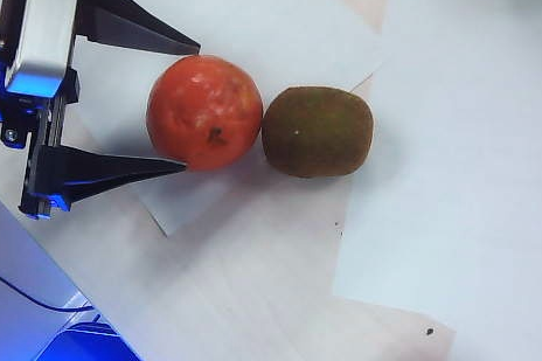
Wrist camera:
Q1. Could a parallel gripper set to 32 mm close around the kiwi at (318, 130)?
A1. No.

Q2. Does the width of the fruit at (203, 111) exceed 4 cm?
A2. Yes.

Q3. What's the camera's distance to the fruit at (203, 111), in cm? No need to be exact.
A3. About 33 cm from the camera.

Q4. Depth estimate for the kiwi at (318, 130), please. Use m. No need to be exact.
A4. Roughly 0.33 m from the viewpoint.

